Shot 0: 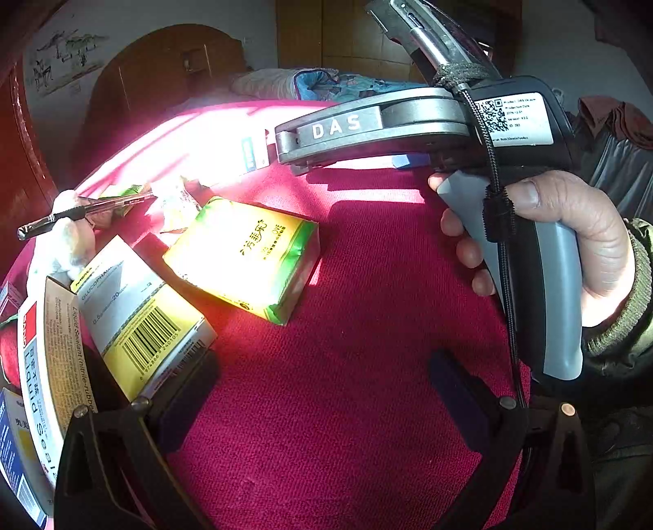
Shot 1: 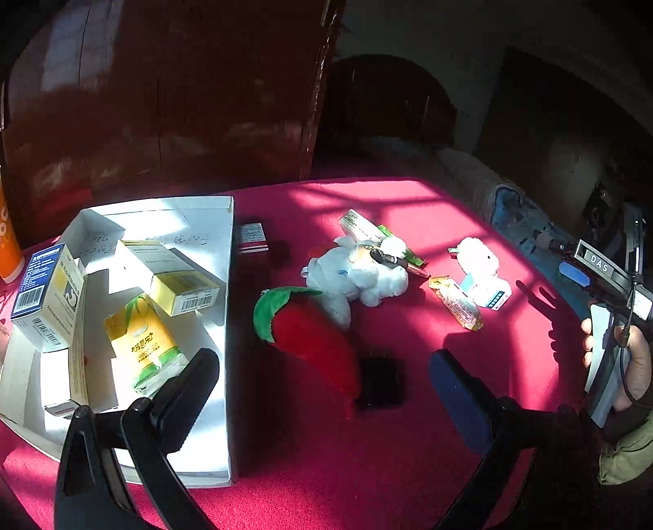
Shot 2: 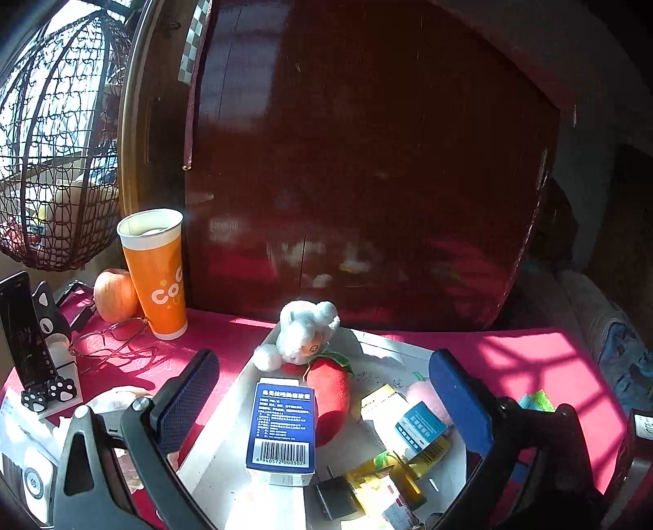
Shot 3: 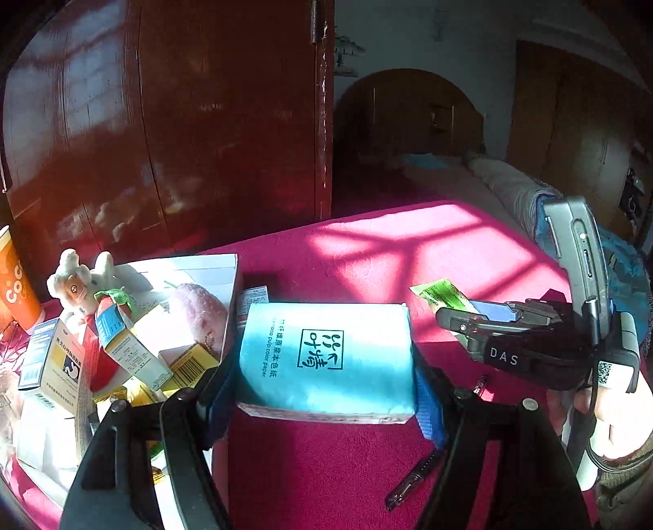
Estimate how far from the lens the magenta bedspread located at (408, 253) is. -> roughly 34.5 centimetres
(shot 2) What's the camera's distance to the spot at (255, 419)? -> roughly 16.4 centimetres
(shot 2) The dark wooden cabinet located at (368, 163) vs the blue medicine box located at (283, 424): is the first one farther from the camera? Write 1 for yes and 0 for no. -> 1
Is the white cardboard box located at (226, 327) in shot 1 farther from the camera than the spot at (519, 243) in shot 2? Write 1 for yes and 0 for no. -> 0
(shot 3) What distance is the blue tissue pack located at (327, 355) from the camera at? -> roughly 9.6 centimetres
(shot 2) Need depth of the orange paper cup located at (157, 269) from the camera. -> roughly 24.3 centimetres
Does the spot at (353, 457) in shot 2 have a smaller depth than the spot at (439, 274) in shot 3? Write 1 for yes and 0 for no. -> 1
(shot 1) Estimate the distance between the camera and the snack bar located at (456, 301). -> roughly 25.8 centimetres
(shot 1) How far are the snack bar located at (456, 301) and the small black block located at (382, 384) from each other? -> roughly 14.4 centimetres
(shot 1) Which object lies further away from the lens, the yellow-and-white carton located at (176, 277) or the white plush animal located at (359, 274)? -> the white plush animal
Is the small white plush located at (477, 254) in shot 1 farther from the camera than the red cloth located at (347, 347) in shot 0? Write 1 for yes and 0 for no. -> 1
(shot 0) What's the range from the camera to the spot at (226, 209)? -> roughly 13.8 centimetres
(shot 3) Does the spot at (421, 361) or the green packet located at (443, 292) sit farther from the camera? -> the green packet located at (443, 292)
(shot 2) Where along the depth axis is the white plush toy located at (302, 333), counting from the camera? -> roughly 24.7 centimetres
